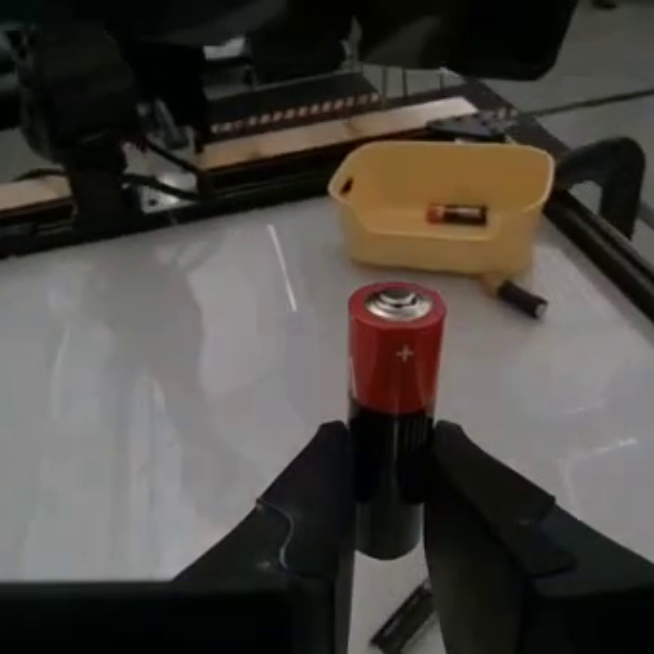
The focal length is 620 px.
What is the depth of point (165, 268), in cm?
51.5
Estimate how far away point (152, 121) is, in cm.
66.1
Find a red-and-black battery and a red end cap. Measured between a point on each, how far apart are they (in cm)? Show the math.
Red-and-black battery: pixel (396, 308), depth ≈ 8.9 cm
Red end cap: pixel (391, 347), depth ≈ 8.6 cm
Gap in the image plane ≈ 0.6 cm
Depth gap = 8.9 - 8.6 = 0.3 cm
Total distance = sqrt(gap in the image plane^2 + depth gap^2) = sqrt(0.6^2 + 0.3^2) = 0.7 cm
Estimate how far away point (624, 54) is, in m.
3.257
